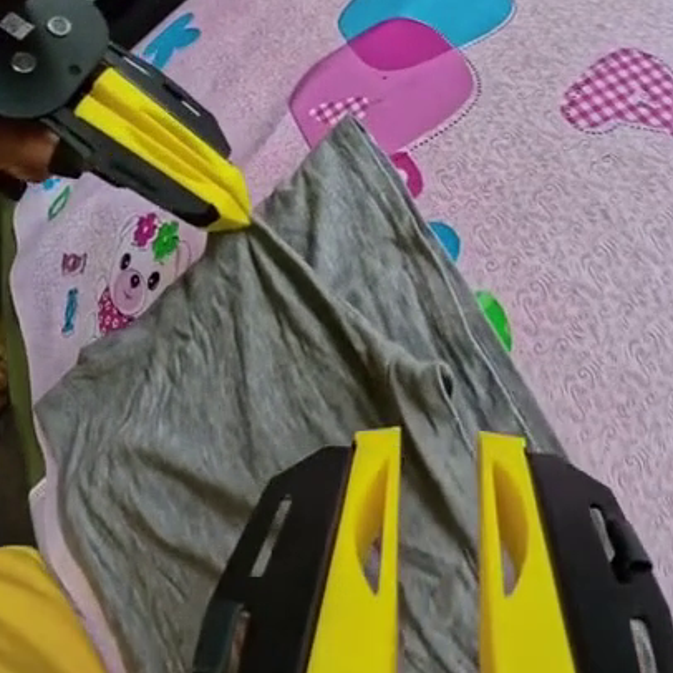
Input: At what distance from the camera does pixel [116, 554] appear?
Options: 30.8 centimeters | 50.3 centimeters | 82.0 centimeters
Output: 30.8 centimeters
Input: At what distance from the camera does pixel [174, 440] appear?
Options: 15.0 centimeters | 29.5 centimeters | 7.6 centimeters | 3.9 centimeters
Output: 29.5 centimeters
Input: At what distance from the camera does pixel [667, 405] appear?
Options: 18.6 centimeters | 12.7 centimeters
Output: 18.6 centimeters
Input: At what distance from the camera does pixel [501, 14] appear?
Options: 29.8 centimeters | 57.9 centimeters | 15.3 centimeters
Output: 29.8 centimeters
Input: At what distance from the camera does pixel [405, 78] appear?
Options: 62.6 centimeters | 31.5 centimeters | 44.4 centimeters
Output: 31.5 centimeters
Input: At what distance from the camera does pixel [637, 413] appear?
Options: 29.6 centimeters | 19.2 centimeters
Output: 19.2 centimeters
